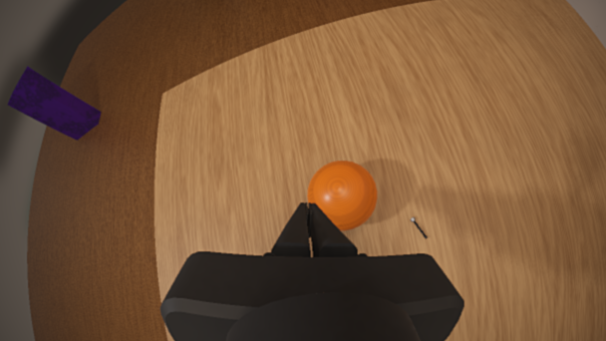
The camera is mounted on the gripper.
- So how far away from us is the ball at pixel [344, 193] in this picture? Round it.
- 7 inches
- what is distance of pixel [191, 82] to the camera
Round it.
- 14 inches
- Need depth of pixel [426, 17] from the camera. Round it.
- 11 inches
- How far does the camera sit from pixel [183, 246]? Round it.
- 10 inches
- Let me know the depth of the bolt at pixel [419, 227]. Round it.
- 8 inches
- which is nearer, pixel [200, 128] or pixel [371, 84]
- pixel [371, 84]
- Work out how far pixel [314, 150] is from the bolt at pixel [419, 227]. Round it.
- 5 inches
